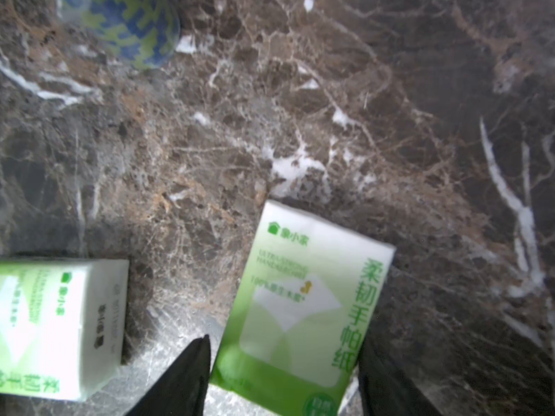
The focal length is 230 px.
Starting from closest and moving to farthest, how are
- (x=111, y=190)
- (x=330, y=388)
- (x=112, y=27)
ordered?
(x=330, y=388) → (x=112, y=27) → (x=111, y=190)

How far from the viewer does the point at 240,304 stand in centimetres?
8.1

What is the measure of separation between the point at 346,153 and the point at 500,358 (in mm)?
115

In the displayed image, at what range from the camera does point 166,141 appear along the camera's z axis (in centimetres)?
12.7

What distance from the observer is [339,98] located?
121mm

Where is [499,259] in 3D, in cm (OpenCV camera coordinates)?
(10.6, 2.3, 10.9)

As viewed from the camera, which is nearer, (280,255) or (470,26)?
(280,255)

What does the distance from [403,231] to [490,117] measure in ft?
0.224

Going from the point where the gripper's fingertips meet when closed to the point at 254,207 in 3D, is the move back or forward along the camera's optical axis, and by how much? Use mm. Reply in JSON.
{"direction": "forward", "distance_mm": 26}

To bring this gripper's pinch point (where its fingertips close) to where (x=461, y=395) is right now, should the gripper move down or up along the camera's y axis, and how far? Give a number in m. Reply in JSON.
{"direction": "down", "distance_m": 0.030}

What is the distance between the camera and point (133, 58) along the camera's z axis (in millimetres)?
121

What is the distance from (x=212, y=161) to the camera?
12.4 centimetres

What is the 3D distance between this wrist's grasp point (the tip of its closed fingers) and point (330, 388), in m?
0.024

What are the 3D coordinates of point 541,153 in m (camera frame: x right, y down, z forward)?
(0.128, -0.025, 0.111)

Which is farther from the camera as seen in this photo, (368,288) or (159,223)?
(159,223)

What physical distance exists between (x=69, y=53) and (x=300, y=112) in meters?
0.135

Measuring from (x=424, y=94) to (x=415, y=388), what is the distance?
120 mm

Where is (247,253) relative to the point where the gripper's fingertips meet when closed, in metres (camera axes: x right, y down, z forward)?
(-0.017, -0.031, 0.025)

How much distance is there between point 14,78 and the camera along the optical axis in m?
0.137

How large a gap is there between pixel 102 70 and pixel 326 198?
140mm

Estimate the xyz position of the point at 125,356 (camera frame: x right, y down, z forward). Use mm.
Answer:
(-79, 72, 120)

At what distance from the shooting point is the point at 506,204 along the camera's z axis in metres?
0.111

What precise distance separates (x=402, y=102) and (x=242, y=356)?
0.424 ft

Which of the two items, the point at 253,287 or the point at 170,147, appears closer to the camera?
the point at 253,287

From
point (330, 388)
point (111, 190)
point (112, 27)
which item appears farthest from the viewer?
point (111, 190)

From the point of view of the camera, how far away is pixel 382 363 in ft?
0.239

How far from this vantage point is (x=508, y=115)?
11.4 centimetres
